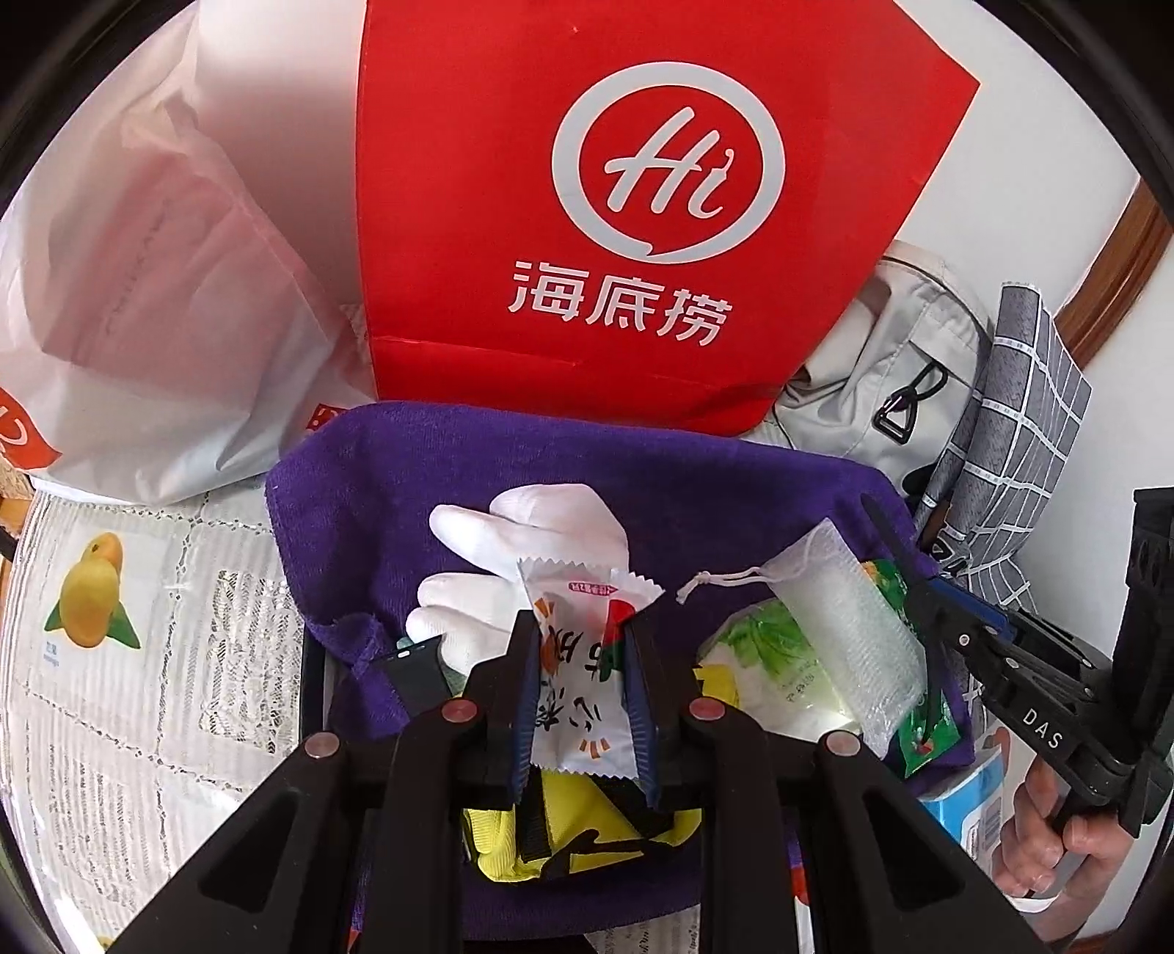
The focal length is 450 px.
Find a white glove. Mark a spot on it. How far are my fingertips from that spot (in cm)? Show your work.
Where the fingertips would meet: pixel (578, 627), depth: about 13.1 cm
White glove: pixel (544, 521), depth: about 16.6 cm
Forward = object depth - fingertip depth = 16.6 - 13.1 = 3.5 cm
Right of the fingertips: about -1.3 cm
Down from the fingertips: about -3.0 cm
Distance = sqrt(forward^2 + right^2 + down^2) = sqrt(3.5^2 + (-1.3)^2 + (-3.0)^2) = 4.8 cm
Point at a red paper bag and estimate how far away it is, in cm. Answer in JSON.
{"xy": [621, 210], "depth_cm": 13.8}
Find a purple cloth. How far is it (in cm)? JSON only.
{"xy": [352, 498], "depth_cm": 16.7}
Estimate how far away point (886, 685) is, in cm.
16.2
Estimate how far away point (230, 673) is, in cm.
14.2
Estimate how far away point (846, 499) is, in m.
0.25
